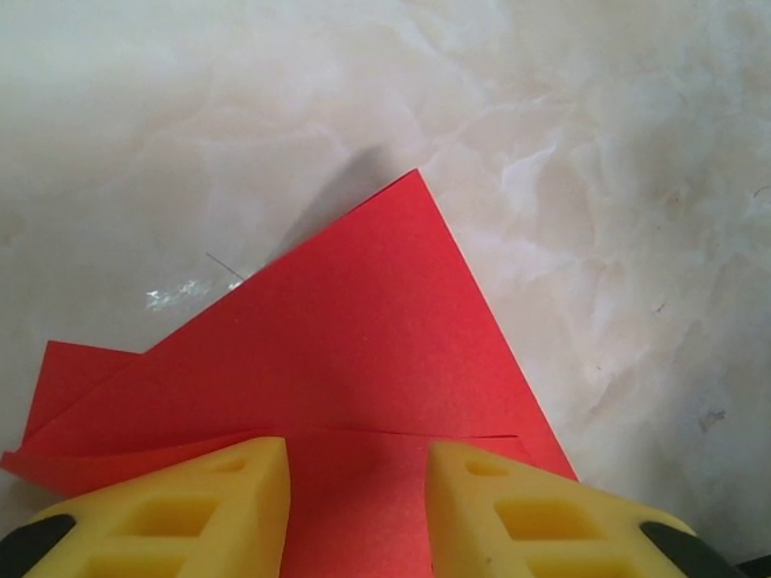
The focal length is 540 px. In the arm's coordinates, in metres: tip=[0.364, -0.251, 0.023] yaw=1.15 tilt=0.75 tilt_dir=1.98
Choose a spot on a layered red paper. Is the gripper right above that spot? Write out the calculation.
Layered red paper: at (359, 351)
Going straight down, the gripper lands at: (339, 456)
Offset right in the image ≈ 0.003 m
Offset up in the image ≈ 0.019 m
Image right, in the arm's axes = (cos(yaw), sin(yaw)) = (cos(1.15), sin(1.15)) = (0.408, 0.913)
Image up, in the arm's axes = (-sin(yaw), cos(yaw)) = (-0.913, 0.408)
Move = offset right * image right + offset up * image up = 0.003 * (0.408, 0.913) + 0.019 * (-0.913, 0.408) = (-0.016, 0.010) m
Goal = tip + move = (0.364, -0.251) + (-0.016, 0.010) = (0.348, -0.241) m
Distance to move = sqrt((-0.016)^2 + 0.010^2) = 0.019 m
Lined up (within 0.02 m)? 0.019 < 0.02, so yes
